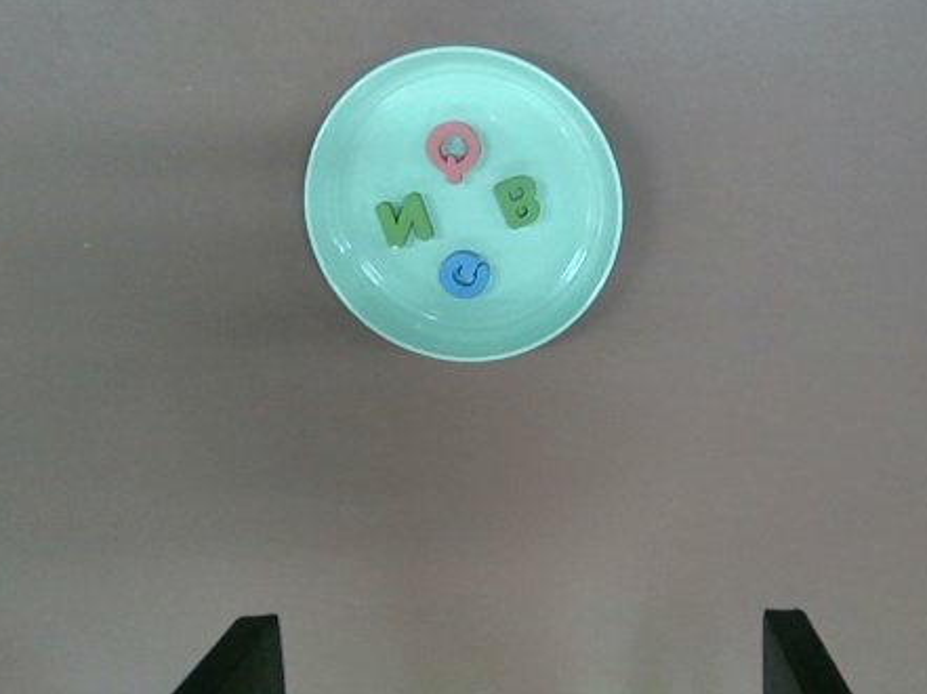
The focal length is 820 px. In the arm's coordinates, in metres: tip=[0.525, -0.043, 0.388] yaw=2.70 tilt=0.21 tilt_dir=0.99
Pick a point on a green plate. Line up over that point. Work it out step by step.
Green plate: pixel (461, 177)
Going straight down, the gripper lands at: (571, 231)
Error right in the picture ≈ -0.070 m
Error up in the picture ≈ 0.036 m
Picture right, in the arm's axes = (cos(yaw), sin(yaw)) = (cos(2.70), sin(2.70)) = (-0.904, 0.427)
Picture up, in the arm's axes = (-sin(yaw), cos(yaw)) = (-0.427, -0.904)
Move = error right × picture right + error up × picture up = -0.070 × (-0.904, 0.427) + 0.036 × (-0.427, -0.904) = (0.048, -0.062) m
Goal = tip + move = (0.525, -0.043) + (0.048, -0.062) = (0.573, -0.105) m
Length of the move = √(0.048² + (-0.062)²) = 0.078 m
Lined up before the move (within 0.02 m)? 0.078 ≥ 0.02, so no
